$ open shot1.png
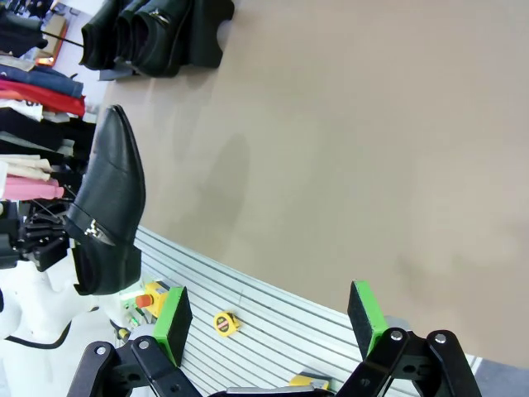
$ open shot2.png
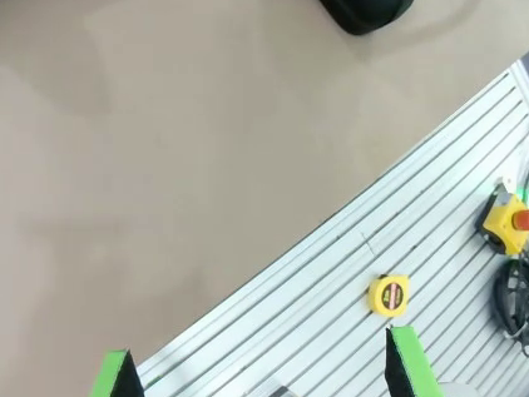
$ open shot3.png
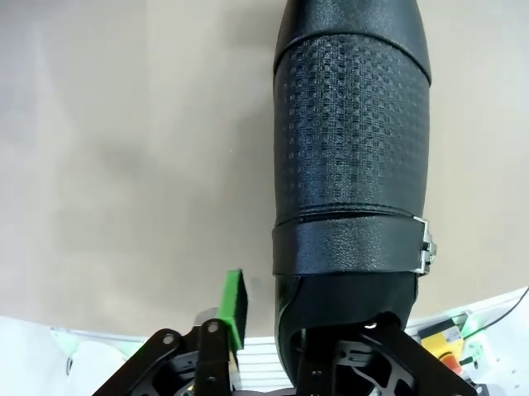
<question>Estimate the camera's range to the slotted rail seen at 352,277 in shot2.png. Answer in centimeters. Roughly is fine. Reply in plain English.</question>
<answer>The camera's distance to the slotted rail seen at 352,277 in shot2.png comes out to 62 cm.</answer>
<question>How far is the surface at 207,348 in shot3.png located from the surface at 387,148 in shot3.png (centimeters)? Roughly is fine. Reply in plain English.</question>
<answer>As the crow flies, the surface at 207,348 in shot3.png to the surface at 387,148 in shot3.png is 10 cm.</answer>
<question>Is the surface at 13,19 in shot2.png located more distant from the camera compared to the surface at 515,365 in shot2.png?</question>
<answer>No</answer>
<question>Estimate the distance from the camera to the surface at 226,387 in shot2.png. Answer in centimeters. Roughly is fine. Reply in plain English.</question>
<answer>The surface at 226,387 in shot2.png has a depth from the camera of 55 cm.</answer>
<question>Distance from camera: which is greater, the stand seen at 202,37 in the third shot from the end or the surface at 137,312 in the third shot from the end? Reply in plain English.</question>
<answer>Of the stand seen at 202,37 in the third shot from the end and the surface at 137,312 in the third shot from the end, the camera is farther from the surface at 137,312 in the third shot from the end.</answer>
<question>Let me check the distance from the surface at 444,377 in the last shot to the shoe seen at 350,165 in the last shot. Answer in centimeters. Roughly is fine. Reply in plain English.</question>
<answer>The shoe seen at 350,165 in the last shot lies at a distance from the surface at 444,377 in the last shot of about 8 cm.</answer>
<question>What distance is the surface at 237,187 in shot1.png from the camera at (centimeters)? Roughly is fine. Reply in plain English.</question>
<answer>From the lens, the surface at 237,187 in shot1.png is about 52 cm away.</answer>
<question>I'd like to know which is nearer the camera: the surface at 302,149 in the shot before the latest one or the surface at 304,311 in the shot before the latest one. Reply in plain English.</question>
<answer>In the depth comparison of the surface at 302,149 in the shot before the latest one and the surface at 304,311 in the shot before the latest one, the closer one is the surface at 302,149 in the shot before the latest one.</answer>
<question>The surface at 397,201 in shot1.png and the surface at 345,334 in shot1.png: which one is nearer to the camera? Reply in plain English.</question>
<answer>Between the surface at 397,201 in shot1.png and the surface at 345,334 in shot1.png, the one more in the foreground is the surface at 397,201 in shot1.png.</answer>
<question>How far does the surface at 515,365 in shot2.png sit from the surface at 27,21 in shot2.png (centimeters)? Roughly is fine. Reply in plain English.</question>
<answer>The 3D distance between the surface at 27,21 in shot2.png and the surface at 515,365 in shot2.png comes to 93 cm.</answer>
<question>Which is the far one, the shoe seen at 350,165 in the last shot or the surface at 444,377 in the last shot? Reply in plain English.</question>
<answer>For the shoe seen at 350,165 in the last shot versus the surface at 444,377 in the last shot, the deeper object is the shoe seen at 350,165 in the last shot.</answer>
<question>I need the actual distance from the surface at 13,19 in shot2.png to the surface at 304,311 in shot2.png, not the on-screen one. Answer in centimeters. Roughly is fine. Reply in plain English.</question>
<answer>Going straight from the surface at 13,19 in shot2.png to the surface at 304,311 in shot2.png covers 49 cm.</answer>
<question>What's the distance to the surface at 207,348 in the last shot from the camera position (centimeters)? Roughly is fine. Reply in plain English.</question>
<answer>Measured from the camera, the surface at 207,348 in the last shot is 9 cm away.</answer>
